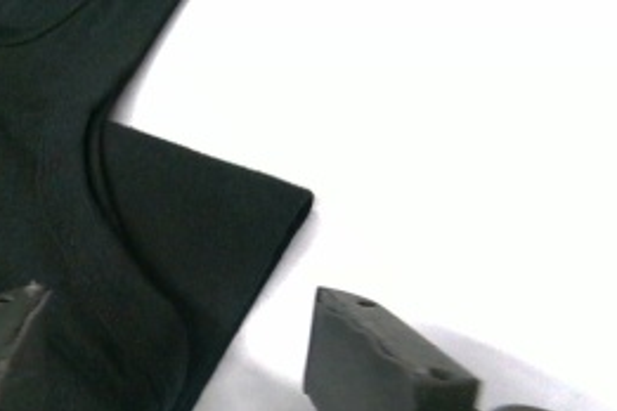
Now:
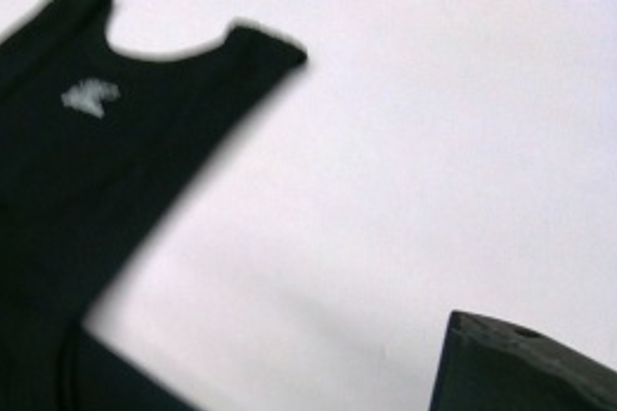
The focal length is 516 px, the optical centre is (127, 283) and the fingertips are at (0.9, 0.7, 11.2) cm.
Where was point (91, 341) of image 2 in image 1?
[119, 127]
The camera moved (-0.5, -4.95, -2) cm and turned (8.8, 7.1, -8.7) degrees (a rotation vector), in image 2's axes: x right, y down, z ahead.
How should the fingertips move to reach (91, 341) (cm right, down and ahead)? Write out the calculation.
Match in image 1: (119, 127)
Lens distortion: small
Without the rotation = (119, 127) rotated by (-8.8, -7.1, 8.7) degrees = (73, 205)
Disparity in y = 205 - 341 = -136 px
Pixels from centre = 205 - 283 = -78 px
Depth = (focal length * move down - pixels from centre * move ahead) / disparity = (516 * (-4.95) - (-78) * (-2)) / (-136) = (-2554.2 - 156) / (-136) = -2710.2 / (-136) = 19.9 cm
Right of the camera = (x - centre x) * depth / focal length = (91 - 127) * 19.9 / 516 = -1.4 cm
Down from the camera = (y - centre y) * depth / focal length = (341 - 283) * 19.9 / 516 = 2.2 cm
Offset = (right, down, depth) - fingertips = (-1.4, 2.2, 19.9) - (0.9, 0.7, 11.2) = (-2.3, 1.5, 8.7) cm
Would the fingertips close on that exact spot? no
